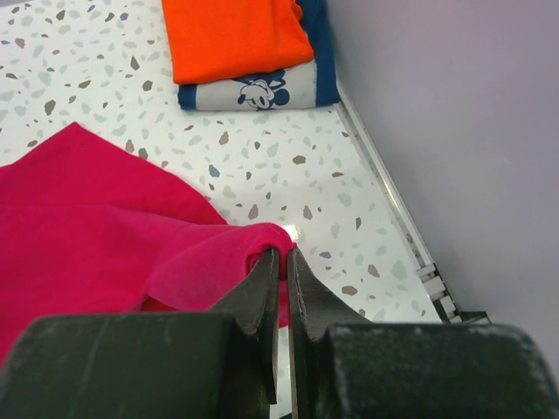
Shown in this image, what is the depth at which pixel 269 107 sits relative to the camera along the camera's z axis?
0.502 meters

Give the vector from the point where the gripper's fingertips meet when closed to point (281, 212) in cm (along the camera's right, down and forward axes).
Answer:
(-0.5, -2.1, 32.8)

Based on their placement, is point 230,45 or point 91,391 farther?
point 230,45

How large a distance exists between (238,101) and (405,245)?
0.314 m

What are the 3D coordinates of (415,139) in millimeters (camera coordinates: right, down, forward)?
(172, -101, 459)

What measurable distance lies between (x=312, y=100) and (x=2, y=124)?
442 millimetres

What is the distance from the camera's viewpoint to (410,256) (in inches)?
18.88

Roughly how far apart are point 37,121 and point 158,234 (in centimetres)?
25.5

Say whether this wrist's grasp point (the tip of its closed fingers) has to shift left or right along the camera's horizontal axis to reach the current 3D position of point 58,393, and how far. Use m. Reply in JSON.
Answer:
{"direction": "left", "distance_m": 0.018}

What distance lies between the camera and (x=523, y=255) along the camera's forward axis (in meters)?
0.360

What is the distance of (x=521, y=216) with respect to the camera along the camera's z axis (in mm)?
346

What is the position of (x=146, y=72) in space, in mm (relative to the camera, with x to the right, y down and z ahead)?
(-214, -218, 519)

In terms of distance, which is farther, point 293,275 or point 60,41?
point 60,41

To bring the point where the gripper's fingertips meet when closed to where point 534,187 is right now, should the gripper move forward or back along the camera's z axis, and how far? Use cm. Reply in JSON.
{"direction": "forward", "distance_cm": 17.1}

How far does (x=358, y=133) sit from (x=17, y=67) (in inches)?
20.51

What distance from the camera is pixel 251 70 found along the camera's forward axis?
0.479m

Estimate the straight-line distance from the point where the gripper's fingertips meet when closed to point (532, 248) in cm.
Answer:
32.0

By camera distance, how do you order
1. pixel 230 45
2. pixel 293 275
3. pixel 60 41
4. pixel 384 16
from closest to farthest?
1. pixel 293 275
2. pixel 384 16
3. pixel 230 45
4. pixel 60 41

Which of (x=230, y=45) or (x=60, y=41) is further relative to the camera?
(x=60, y=41)

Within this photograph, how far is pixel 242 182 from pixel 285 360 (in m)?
0.243

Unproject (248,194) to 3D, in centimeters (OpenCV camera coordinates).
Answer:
(-5.3, -2.9, 48.0)

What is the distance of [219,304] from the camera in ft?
0.282

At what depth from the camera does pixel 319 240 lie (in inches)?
18.54

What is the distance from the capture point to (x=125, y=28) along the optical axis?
0.537 m

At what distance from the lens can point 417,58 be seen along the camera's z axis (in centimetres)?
40.2

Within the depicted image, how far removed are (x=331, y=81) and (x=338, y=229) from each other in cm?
21.8

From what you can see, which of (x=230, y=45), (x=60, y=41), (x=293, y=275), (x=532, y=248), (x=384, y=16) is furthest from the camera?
(x=60, y=41)
